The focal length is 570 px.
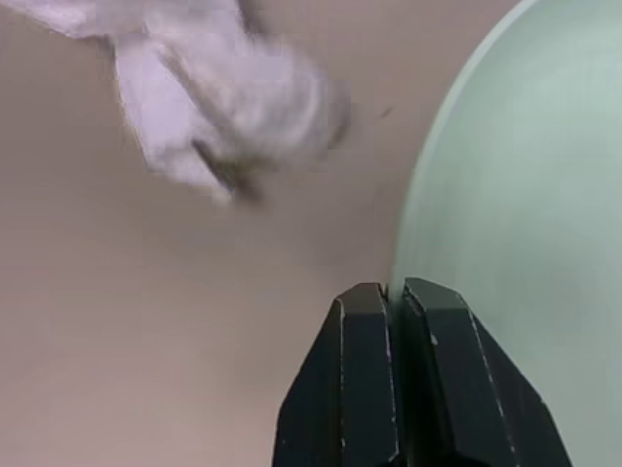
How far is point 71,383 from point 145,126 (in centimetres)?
6.5

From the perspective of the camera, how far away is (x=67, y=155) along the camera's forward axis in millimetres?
146

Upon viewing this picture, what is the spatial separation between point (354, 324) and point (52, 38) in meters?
0.121

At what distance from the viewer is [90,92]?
15.0cm

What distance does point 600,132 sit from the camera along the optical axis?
0.137 meters

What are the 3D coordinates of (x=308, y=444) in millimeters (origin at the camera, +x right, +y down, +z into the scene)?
(0, 24, 64)

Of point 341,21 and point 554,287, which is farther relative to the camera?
point 341,21

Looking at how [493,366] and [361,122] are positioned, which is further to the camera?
[361,122]

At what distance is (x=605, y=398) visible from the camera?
12.9 cm

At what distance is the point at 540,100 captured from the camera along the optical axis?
0.129m

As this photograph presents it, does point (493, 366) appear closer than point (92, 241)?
Yes

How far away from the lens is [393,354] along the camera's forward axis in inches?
2.95

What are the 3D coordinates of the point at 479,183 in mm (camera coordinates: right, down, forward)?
(36, -11, 124)

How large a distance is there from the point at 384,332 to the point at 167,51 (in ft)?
0.339

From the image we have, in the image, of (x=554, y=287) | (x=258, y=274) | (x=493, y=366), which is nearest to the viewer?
(x=493, y=366)

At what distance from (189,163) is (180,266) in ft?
0.087

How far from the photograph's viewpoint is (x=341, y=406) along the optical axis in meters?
0.068

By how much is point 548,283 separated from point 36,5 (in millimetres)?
142

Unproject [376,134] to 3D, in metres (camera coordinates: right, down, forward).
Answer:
(0.019, -0.029, 0.166)

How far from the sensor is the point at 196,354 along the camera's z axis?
0.472 ft

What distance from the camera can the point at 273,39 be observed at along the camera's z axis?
0.539ft

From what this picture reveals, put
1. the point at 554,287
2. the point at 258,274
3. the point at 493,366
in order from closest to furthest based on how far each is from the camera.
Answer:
the point at 493,366 → the point at 554,287 → the point at 258,274

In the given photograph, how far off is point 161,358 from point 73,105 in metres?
0.069
